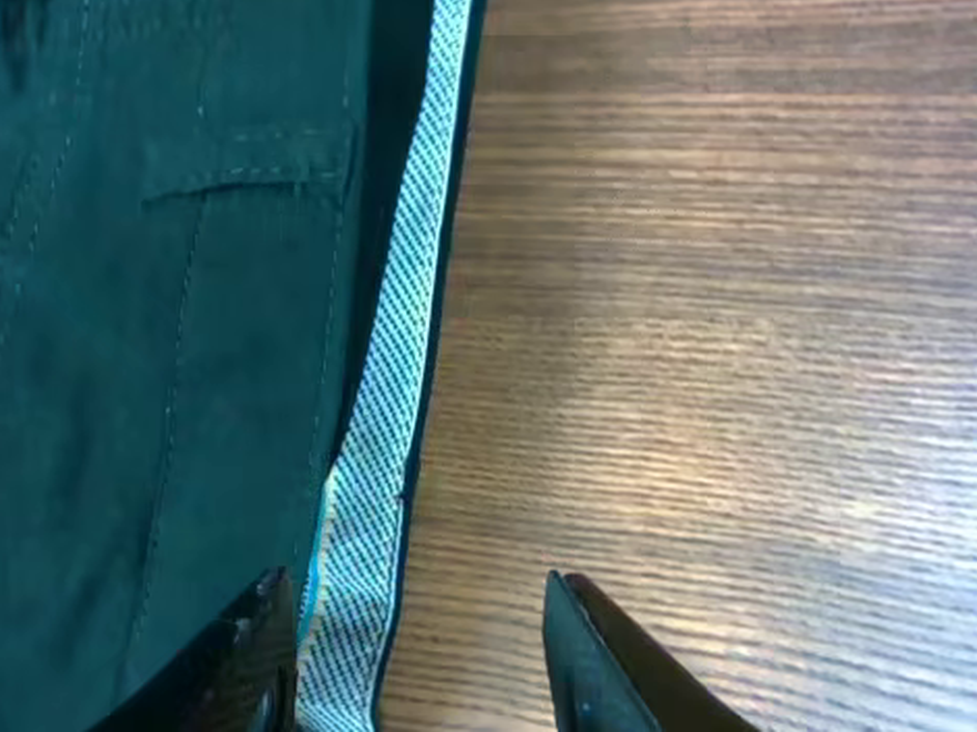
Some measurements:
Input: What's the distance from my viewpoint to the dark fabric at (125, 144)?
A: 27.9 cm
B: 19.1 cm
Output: B
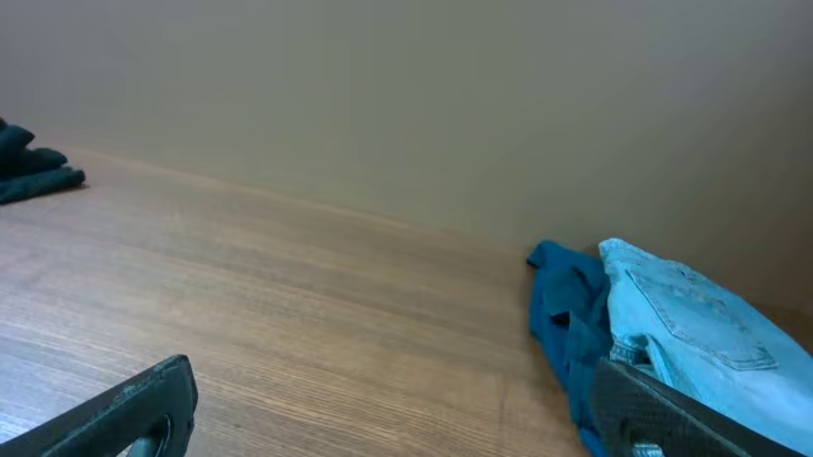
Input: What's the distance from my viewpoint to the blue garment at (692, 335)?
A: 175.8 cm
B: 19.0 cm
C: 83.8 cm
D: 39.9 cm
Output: D
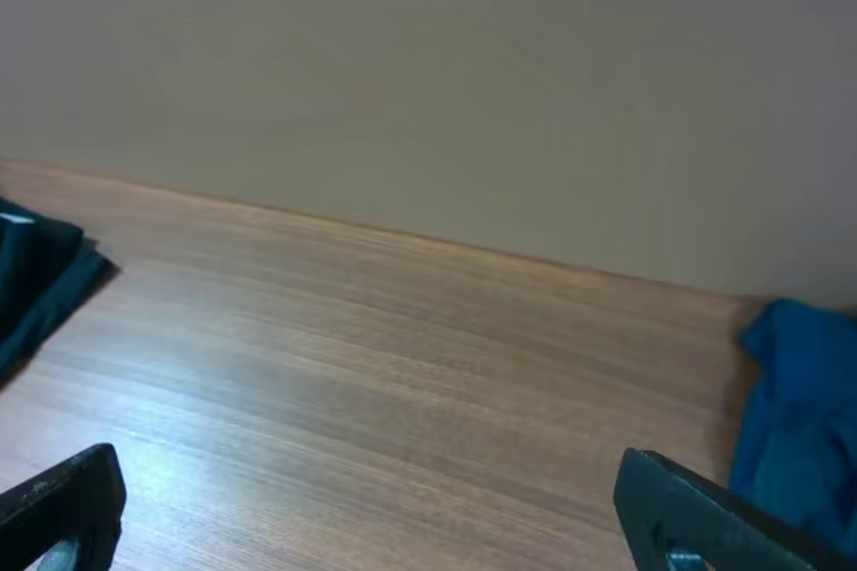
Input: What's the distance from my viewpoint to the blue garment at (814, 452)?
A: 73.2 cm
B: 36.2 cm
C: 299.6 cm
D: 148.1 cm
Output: B
